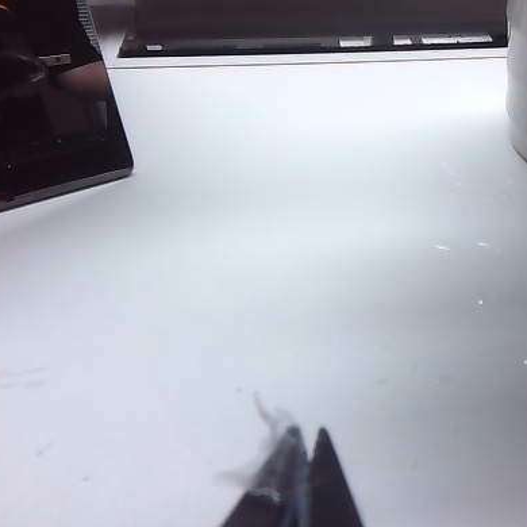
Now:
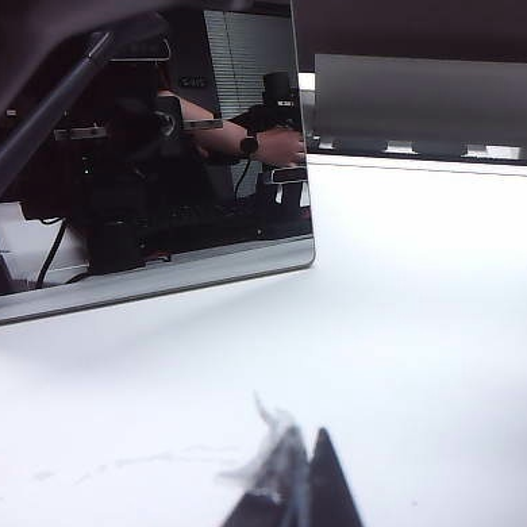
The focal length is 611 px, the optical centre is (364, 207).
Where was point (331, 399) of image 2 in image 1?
[155, 306]
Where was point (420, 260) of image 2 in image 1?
[254, 155]
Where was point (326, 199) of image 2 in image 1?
[149, 103]
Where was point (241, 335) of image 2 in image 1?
[50, 256]
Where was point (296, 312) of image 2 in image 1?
[115, 224]
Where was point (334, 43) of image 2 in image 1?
out of view
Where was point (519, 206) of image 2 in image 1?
[357, 91]
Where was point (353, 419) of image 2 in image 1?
[179, 322]
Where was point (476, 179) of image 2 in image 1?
[313, 68]
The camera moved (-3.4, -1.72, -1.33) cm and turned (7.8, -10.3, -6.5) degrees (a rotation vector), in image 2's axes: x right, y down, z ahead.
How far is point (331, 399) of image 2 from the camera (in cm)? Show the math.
In image 1: (155, 306)
Lens distortion: small
With the camera's turn undone = (155, 306) rotated by (-7.8, 10.3, 6.5) degrees = (253, 369)
Parallax in x = 253 − 331 = -78 px
Pixels from centre = 253 − 364 = -111 px
Depth = (focal length × move right − pixels from centre × move ahead) ÷ parallax = (611 × (-3.4) − (-111) × (-1.33)) ÷ (-78) = (-2077.4 − 147.63) ÷ (-78) = -2225.03 ÷ (-78) = 28.5 cm
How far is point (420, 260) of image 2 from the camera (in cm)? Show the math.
In image 1: (254, 155)
Lens distortion: small
With the camera's turn undone = (254, 155) rotated by (-7.8, 10.3, 6.5) degrees = (367, 233)
Parallax in x = 367 − 420 = -53 px
Pixels from centre = 367 − 364 = 3 px
Depth = (focal length × move right − pixels from centre × move ahead) ÷ parallax = (611 × (-3.4) − 3 × (-1.33)) ÷ (-53) = (-2077.4 − (-3.99)) ÷ (-53) = -2073.41 ÷ (-53) = 39.1 cm
